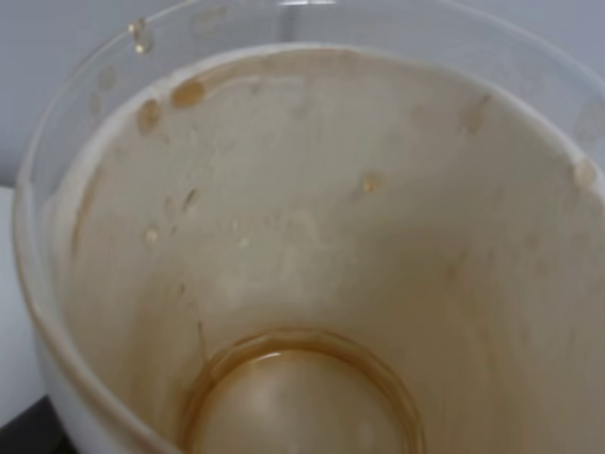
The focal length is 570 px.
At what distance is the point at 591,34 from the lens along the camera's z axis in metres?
0.348

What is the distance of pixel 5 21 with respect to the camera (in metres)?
0.438

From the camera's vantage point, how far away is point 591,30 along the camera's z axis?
34.7 centimetres

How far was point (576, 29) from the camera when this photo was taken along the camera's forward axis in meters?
0.347
